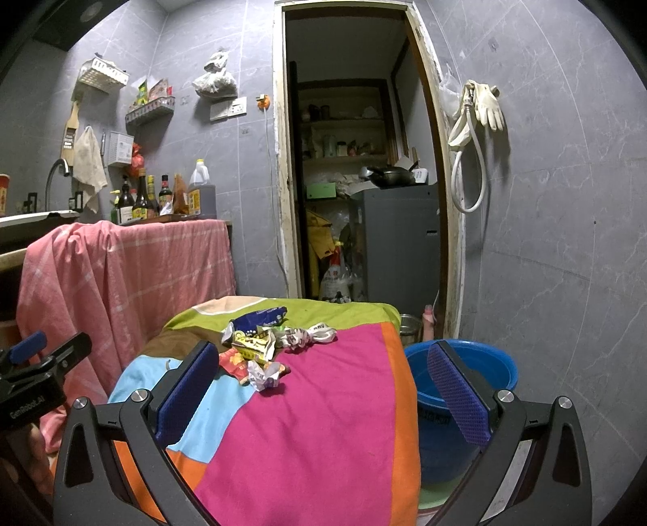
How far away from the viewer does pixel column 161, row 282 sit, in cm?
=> 49.4 cm.
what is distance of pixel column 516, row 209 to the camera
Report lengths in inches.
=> 25.4 in.
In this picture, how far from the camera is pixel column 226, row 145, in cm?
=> 88.8 cm.
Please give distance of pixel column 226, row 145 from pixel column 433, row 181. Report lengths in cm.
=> 125.9 cm.
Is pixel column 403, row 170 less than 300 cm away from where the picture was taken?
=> Yes.
